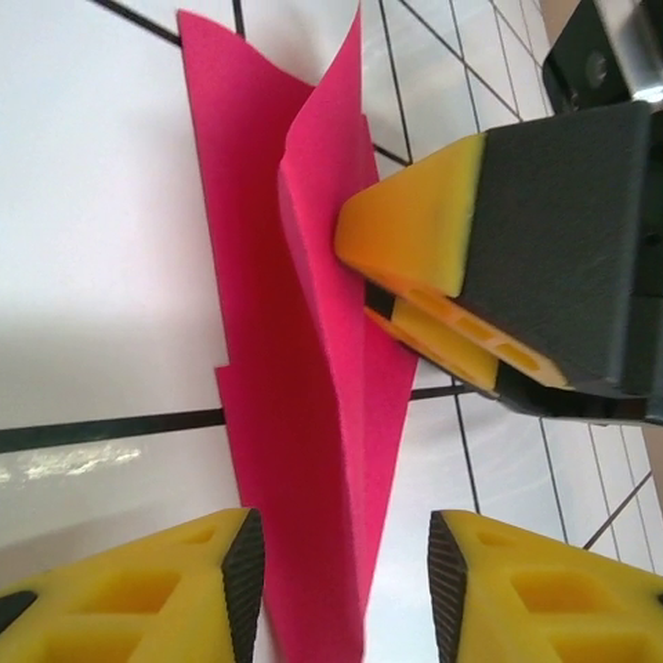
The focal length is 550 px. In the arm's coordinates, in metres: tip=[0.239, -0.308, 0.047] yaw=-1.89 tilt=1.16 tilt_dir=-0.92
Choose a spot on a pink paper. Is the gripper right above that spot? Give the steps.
Pink paper: pixel (315, 386)
Where the gripper would land: (197, 538)
Offset right in the image ≈ 0.022 m
Offset up in the image ≈ 0.037 m
Image right, in the arm's axes = (cos(yaw), sin(yaw)) = (cos(-1.89), sin(-1.89)) = (-0.314, -0.949)
Image up, in the arm's axes = (-sin(yaw), cos(yaw)) = (0.949, -0.314)
Move = offset right × image right + offset up × image up = 0.022 × (-0.314, -0.949) + 0.037 × (0.949, -0.314) = (0.028, -0.032) m
Goal = tip + move = (0.239, -0.308) + (0.028, -0.032) = (0.267, -0.340) m
Distance to move = √(0.028² + (-0.032)²) = 0.043 m
Lined up (within 0.02 m)? 0.043 ≥ 0.02, so no
